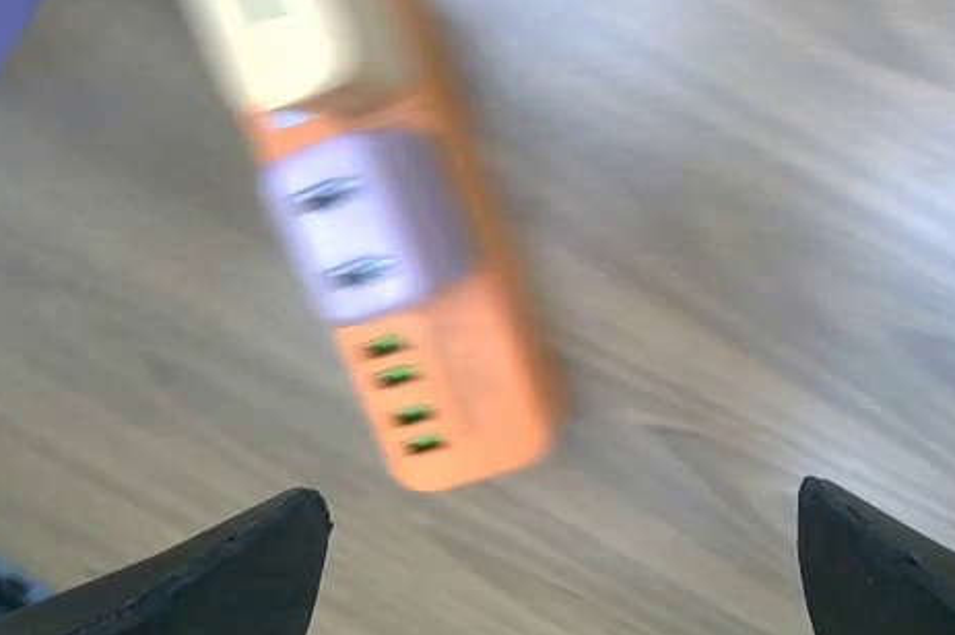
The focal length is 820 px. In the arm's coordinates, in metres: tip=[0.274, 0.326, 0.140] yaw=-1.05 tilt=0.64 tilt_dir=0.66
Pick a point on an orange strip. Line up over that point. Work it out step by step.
Orange strip: pixel (458, 372)
Going straight down, the gripper lands at: (610, 372)
Offset right in the image ≈ -0.040 m
Offset up in the image ≈ 0.007 m
Image right, in the arm's axes = (cos(yaw), sin(yaw)) = (cos(-1.05), sin(-1.05)) = (0.498, -0.867)
Image up, in the arm's axes = (-sin(yaw), cos(yaw)) = (0.867, 0.498)
Move = offset right · image right + offset up · image up = -0.040 · (0.498, -0.867) + 0.007 · (0.867, 0.498) = (-0.014, 0.038) m
Target = tip + move = (0.274, 0.326) + (-0.014, 0.038) = (0.260, 0.364) m
Length of the move = √((-0.014)² + 0.038²) = 0.040 m
Lined up before the move (within 0.02 m)? 0.040 ≥ 0.02, so no
